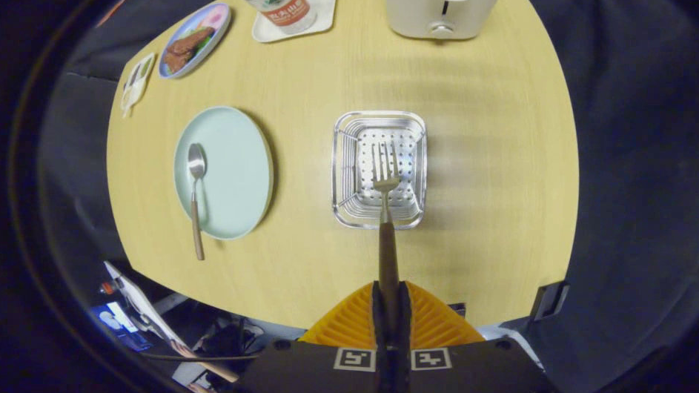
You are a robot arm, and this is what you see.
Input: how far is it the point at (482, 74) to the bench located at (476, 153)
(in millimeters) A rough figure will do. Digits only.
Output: 123
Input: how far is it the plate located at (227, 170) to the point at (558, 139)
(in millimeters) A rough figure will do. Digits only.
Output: 472
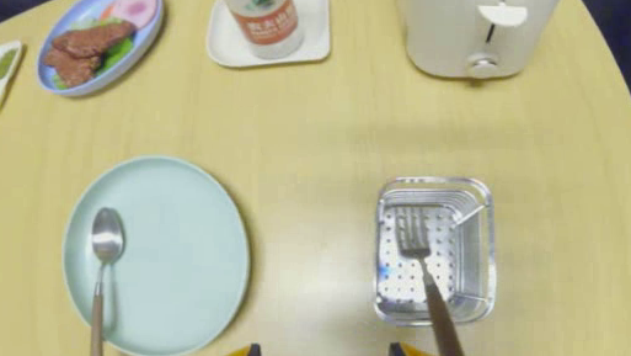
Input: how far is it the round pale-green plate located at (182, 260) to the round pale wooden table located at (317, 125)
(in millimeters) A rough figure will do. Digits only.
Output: 191
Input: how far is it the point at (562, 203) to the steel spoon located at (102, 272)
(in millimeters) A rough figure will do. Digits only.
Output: 439
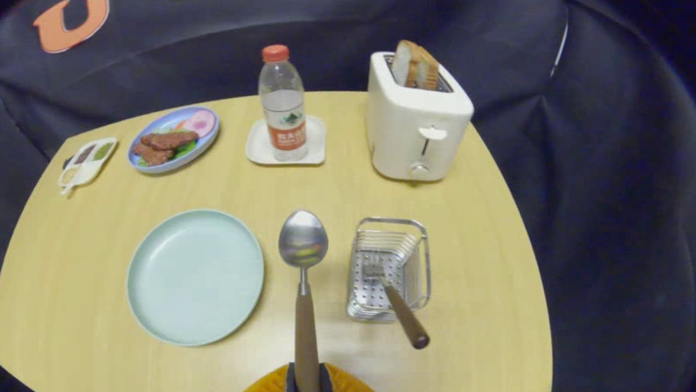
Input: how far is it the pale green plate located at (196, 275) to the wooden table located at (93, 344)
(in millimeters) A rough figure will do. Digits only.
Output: 228
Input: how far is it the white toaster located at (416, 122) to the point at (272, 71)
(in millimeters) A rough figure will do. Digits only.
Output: 190
